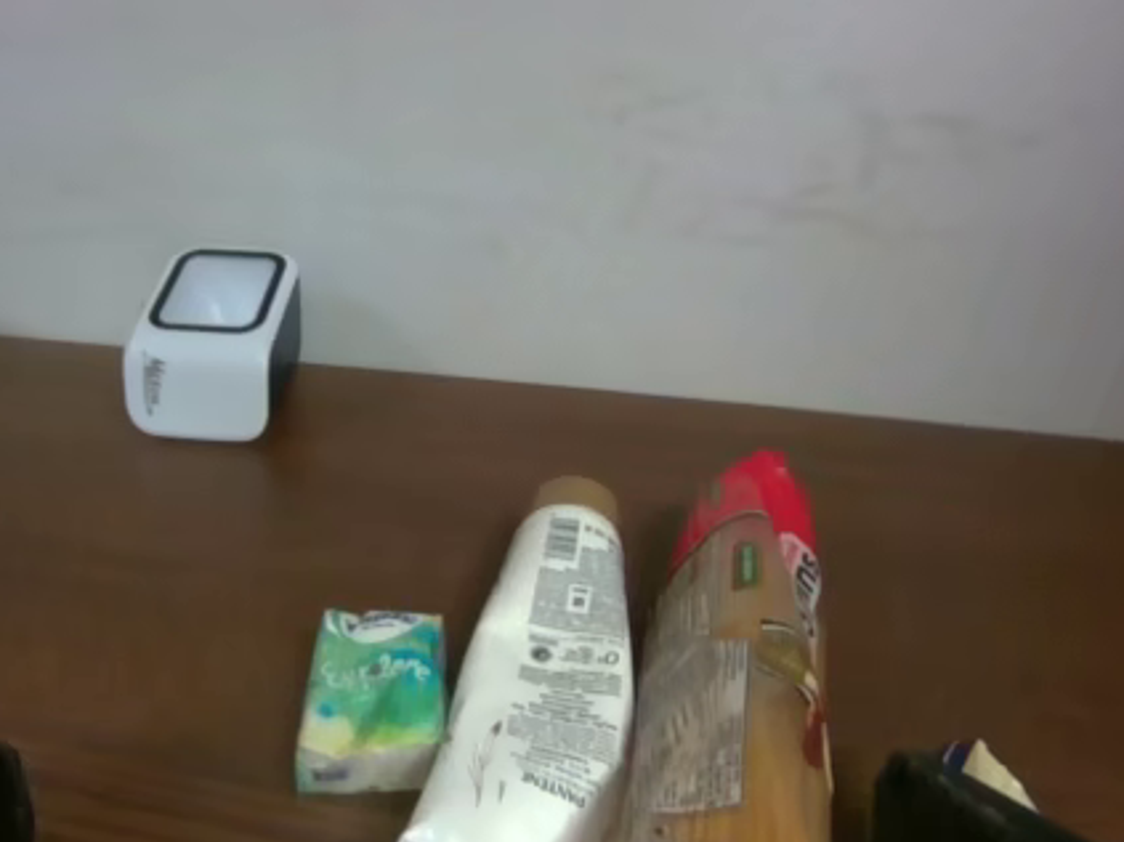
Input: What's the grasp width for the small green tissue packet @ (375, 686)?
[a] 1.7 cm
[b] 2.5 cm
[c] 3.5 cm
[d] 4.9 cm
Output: [d]
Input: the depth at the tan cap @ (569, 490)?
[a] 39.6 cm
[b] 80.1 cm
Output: [a]
